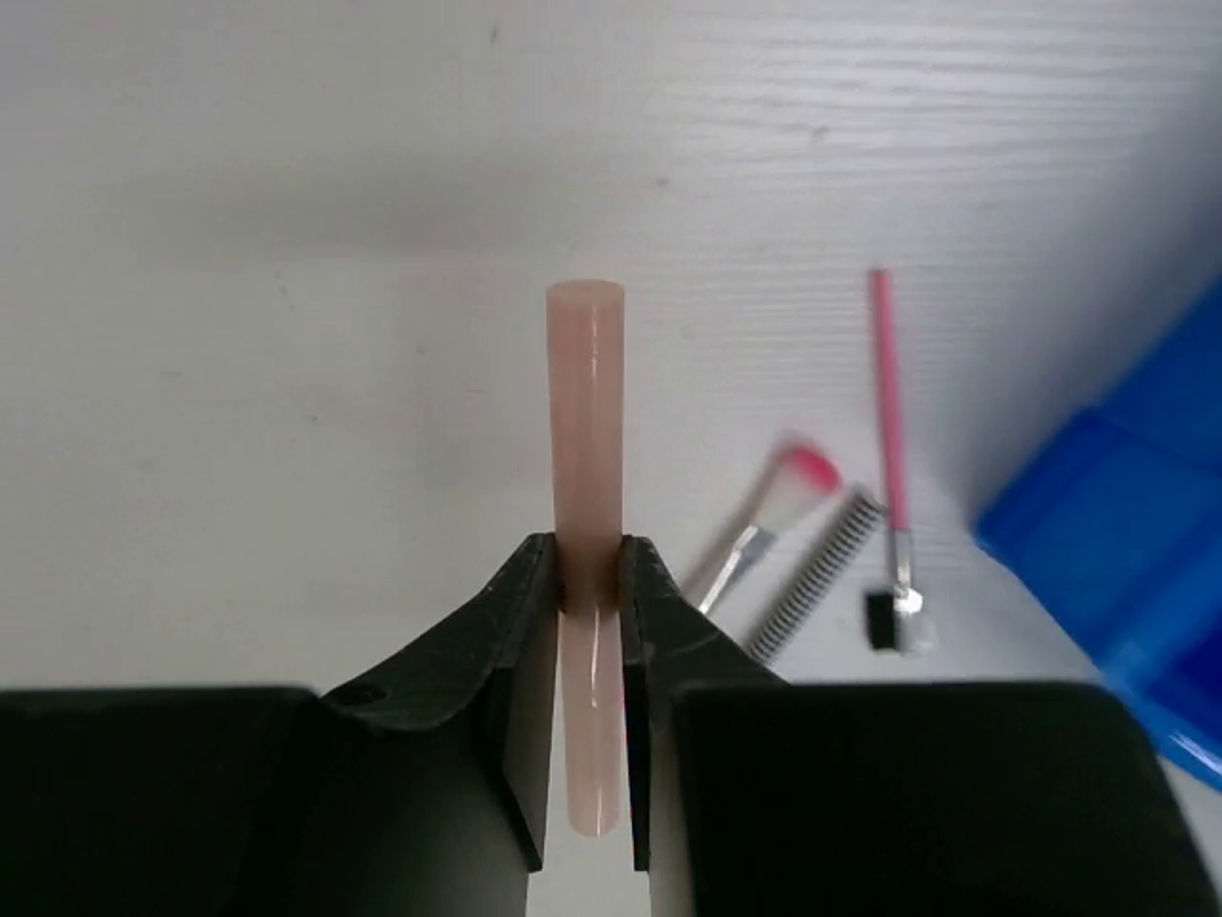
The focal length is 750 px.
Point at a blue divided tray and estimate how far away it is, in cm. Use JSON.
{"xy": [1110, 524], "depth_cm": 19.2}
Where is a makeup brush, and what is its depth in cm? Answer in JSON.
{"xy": [804, 476], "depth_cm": 24.0}
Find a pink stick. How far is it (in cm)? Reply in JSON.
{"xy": [881, 277], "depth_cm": 21.4}
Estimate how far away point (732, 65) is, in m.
0.195
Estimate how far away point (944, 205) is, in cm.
20.6
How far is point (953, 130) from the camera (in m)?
0.199
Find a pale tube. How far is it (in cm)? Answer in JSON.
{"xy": [583, 306], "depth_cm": 12.1}
